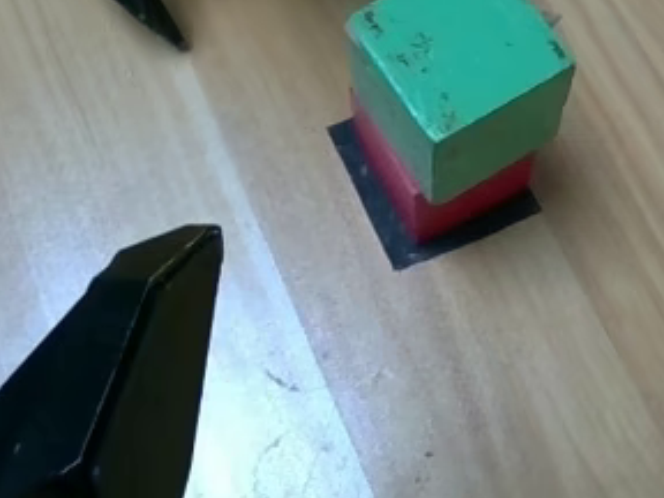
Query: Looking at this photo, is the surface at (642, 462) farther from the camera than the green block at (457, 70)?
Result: yes
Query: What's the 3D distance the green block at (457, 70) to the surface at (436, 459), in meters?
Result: 0.108m
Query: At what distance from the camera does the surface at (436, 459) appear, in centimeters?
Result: 25.2cm
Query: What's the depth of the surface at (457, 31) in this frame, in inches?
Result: 8.5in
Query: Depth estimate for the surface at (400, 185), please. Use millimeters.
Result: 256mm
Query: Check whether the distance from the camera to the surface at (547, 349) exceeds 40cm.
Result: no
